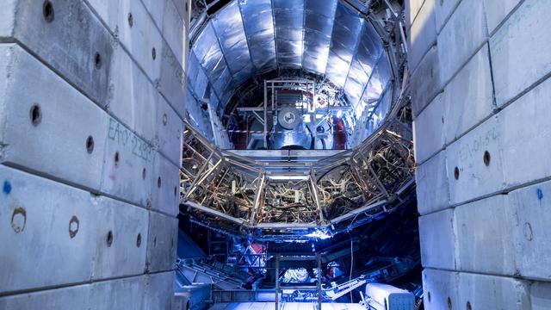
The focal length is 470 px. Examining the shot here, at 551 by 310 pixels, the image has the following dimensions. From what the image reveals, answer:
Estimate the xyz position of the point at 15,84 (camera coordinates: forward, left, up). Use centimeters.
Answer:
(203, 112, 30)

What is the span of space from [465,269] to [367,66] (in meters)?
9.26

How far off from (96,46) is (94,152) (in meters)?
0.67

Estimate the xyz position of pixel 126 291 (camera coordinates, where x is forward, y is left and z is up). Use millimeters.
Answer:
(3535, 1125, -1028)

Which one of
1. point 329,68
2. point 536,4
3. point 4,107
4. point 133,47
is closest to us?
point 4,107

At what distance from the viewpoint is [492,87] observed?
310 centimetres

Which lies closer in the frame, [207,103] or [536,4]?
[536,4]

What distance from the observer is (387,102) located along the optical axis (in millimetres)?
10734

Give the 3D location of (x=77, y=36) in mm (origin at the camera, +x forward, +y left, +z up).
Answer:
(2674, 1130, 674)

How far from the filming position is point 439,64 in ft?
13.9

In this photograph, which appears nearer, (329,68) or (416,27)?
(416,27)

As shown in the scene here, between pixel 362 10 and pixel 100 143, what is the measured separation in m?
8.49

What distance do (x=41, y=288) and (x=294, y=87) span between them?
549 inches

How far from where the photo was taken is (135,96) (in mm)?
3719

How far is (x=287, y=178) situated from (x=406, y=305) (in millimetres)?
3473

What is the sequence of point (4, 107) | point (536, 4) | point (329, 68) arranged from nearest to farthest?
point (4, 107) → point (536, 4) → point (329, 68)

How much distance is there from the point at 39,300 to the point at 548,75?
2753 mm

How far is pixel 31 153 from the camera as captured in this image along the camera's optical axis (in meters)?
2.18

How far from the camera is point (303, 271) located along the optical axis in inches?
551

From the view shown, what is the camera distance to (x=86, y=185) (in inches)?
111

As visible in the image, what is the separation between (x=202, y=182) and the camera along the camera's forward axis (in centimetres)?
930

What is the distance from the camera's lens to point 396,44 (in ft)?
30.1
